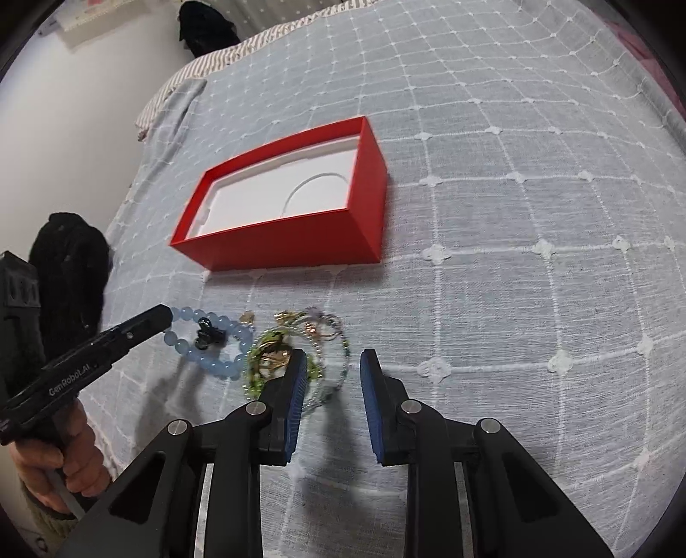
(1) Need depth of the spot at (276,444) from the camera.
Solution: about 6.6 cm
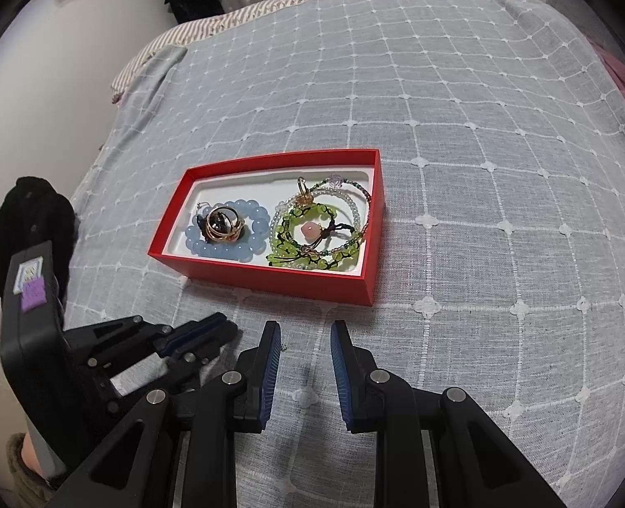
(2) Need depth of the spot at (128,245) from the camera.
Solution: about 29.2 cm
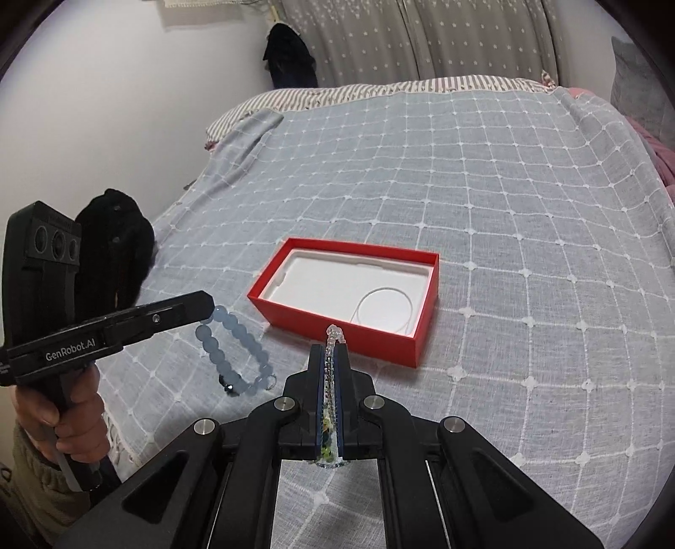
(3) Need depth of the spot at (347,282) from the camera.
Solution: about 26.6 cm
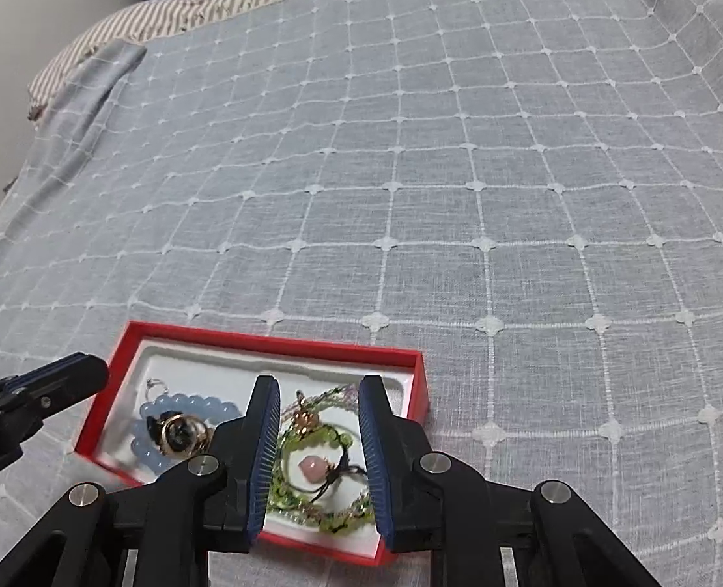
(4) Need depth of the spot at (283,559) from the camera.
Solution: about 17.4 cm
